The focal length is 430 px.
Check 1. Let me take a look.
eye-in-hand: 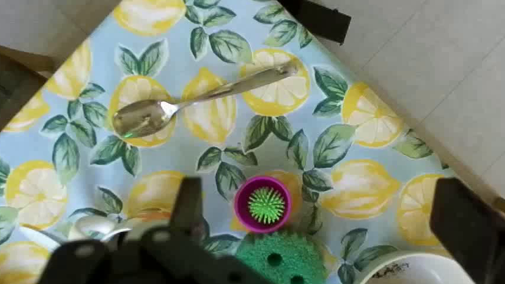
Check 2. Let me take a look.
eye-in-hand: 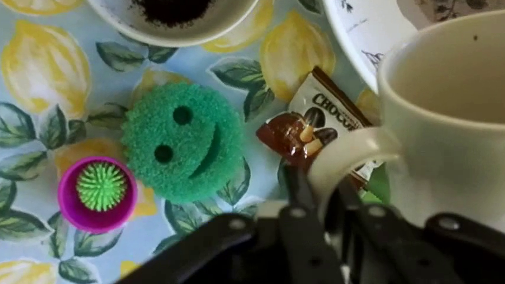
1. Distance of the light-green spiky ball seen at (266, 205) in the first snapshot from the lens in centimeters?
Approx. 46.0 centimetres
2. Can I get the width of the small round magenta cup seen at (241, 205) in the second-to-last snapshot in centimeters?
Approx. 6.0 centimetres
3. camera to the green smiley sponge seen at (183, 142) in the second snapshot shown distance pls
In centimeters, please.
Approx. 34.4 centimetres
